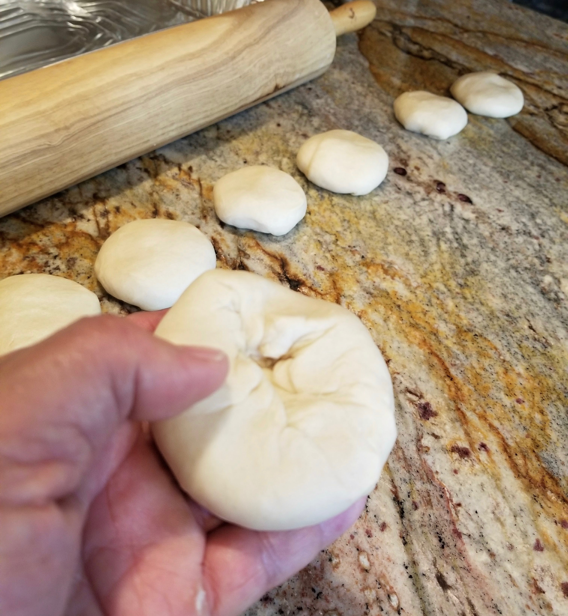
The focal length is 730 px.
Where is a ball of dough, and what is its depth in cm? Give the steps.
Position in the image: (278, 405)
Edge pixels: (241, 271), (311, 523)
Span in the image = √((311 - 241)² + (523 - 271)²) = 262 px
True span ≈ 8.2 cm
Distance = focal length · true span / span in the image = 730 · 8.2 / 262 = 22.8 cm
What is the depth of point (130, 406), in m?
0.204
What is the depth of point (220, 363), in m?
0.207
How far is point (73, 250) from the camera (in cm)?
33.4
